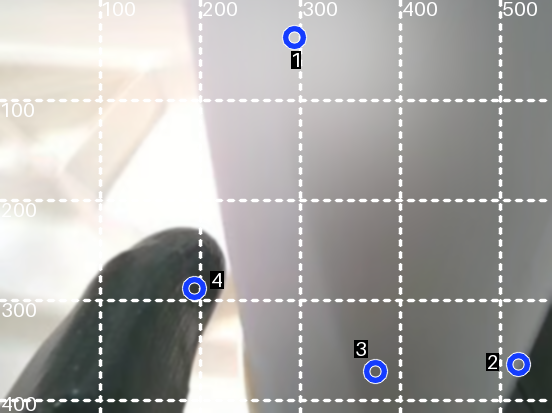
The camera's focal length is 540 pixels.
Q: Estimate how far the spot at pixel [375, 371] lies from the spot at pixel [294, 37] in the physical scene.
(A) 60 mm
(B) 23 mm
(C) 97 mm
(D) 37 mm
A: (D) 37 mm
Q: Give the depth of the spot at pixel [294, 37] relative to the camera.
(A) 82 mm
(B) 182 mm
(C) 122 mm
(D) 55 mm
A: (D) 55 mm
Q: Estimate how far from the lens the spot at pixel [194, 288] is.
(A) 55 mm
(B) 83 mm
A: (B) 83 mm
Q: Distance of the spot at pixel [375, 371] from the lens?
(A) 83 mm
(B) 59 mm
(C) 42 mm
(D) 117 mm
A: (B) 59 mm
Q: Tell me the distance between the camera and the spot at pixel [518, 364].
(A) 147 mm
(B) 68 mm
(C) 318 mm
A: (B) 68 mm
